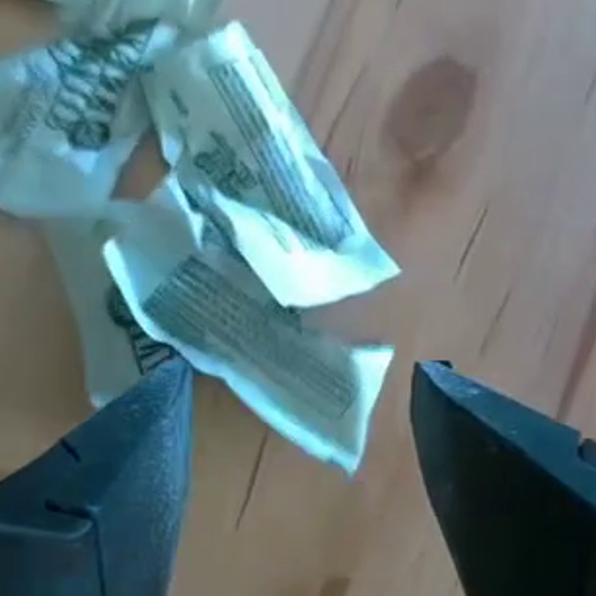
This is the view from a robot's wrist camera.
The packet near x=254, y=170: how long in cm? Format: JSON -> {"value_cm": 5.8}
